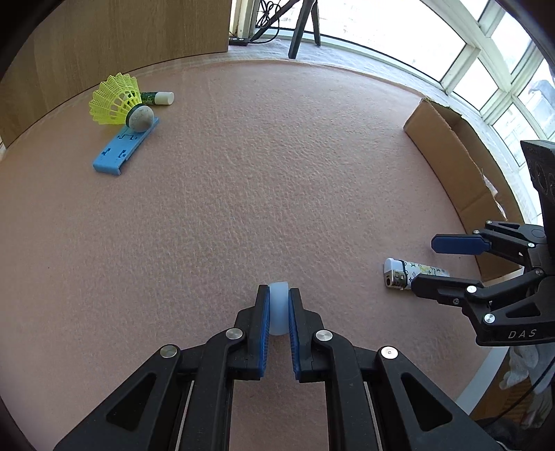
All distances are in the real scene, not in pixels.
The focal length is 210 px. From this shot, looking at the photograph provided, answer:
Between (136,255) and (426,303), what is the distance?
251mm

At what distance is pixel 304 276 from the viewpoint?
15.0cm

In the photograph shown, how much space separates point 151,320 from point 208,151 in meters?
0.15

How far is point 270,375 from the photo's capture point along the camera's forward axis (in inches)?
4.68

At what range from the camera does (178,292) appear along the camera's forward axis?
5.09 inches

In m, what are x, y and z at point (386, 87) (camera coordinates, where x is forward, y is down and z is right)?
(0.348, -0.330, 0.242)

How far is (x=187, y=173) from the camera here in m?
0.17

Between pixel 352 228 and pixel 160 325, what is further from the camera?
pixel 352 228

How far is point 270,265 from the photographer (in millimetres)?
149

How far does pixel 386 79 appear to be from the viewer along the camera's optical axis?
36.3 centimetres

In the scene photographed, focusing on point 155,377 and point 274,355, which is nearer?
point 155,377

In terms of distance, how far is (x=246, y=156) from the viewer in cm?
18.5

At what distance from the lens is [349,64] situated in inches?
14.70

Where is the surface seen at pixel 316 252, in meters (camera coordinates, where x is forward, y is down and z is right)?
(0.160, 0.013, 0.029)

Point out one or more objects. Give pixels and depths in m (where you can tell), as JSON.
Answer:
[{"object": "yellow shuttlecock", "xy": [119, 102]}, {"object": "white cap", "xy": [158, 98], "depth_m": 0.190}, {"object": "wooden panel", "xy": [121, 31]}]

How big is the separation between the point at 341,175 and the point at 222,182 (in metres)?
0.11

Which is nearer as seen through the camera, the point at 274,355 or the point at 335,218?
the point at 274,355

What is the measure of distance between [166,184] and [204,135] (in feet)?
0.22
